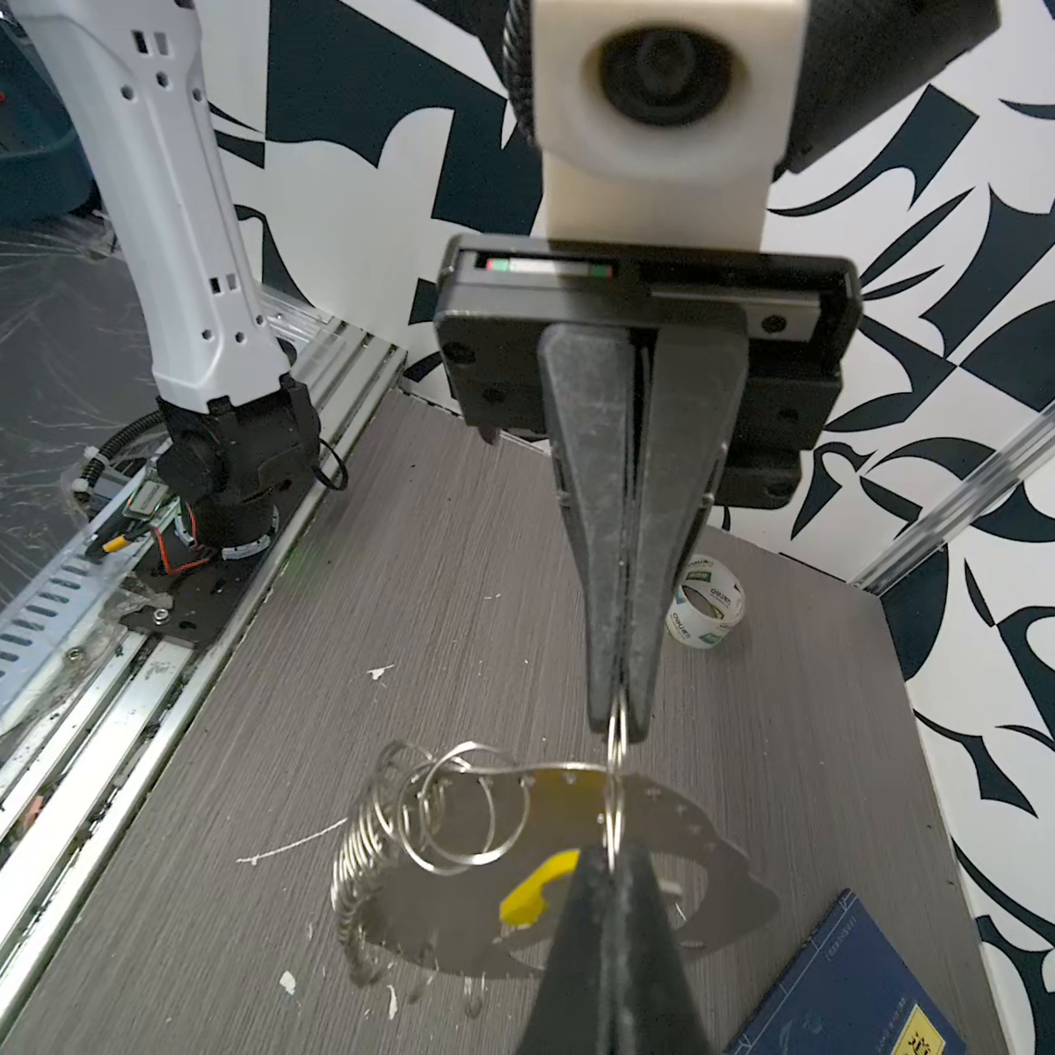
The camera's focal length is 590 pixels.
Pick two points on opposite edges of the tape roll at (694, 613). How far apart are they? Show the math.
True size ≈ 9.9 cm
Opposite edges: (687, 645), (726, 568)
Size in pixels = √((726 − 687)² + (645 − 568)²) = 86 px
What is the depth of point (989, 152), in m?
0.544
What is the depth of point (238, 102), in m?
0.569
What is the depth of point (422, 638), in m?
0.508
